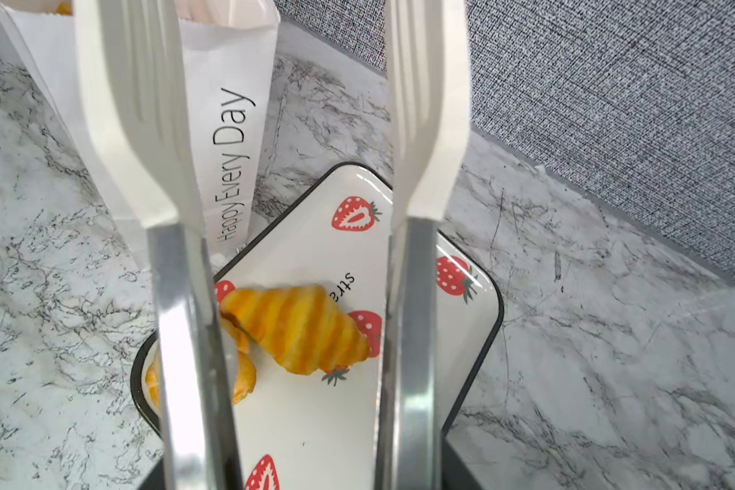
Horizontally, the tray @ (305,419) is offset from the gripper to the left.
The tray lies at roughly 0.347 meters from the camera.
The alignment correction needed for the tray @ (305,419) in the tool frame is 0.017 meters left and 0.227 meters down.
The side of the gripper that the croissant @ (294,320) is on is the left.
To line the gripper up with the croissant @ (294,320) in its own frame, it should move 0.027 meters left and 0.142 meters down.
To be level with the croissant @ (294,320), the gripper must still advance 0.203 meters.
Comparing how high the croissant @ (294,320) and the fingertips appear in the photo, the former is higher.
